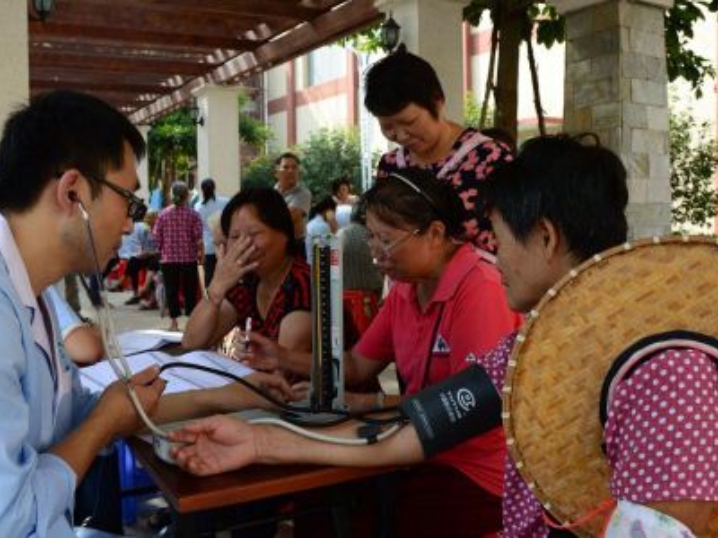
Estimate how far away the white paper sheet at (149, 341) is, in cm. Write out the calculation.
Endpoints: (118, 344), (182, 334)
True size ≈ 25.3 cm
Size in pixels = √((182 − 118)² + (344 − 334)²) = 65 px
Focal length ≈ 780 px
Distance from the camera = focal length × true size / size in pixels = 780 × 25.3 / 65 = 303.6 cm
